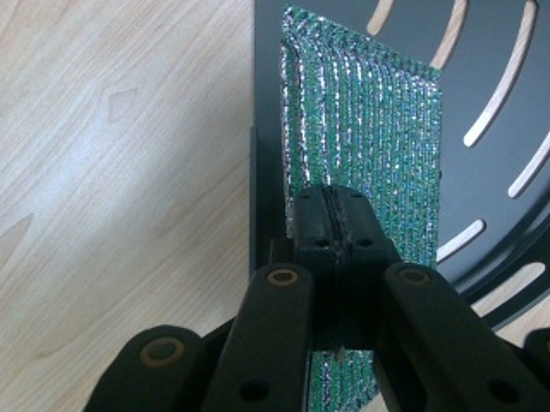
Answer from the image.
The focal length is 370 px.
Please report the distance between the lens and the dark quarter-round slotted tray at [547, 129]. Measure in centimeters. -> approximately 20.3 cm
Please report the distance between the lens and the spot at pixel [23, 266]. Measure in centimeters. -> approximately 19.8 cm
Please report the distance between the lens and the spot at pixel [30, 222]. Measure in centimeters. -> approximately 19.6 cm
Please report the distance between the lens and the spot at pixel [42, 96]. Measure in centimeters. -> approximately 19.1 cm
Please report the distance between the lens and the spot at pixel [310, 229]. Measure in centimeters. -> approximately 8.9 cm
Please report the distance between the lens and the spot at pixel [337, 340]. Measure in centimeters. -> approximately 8.4 cm
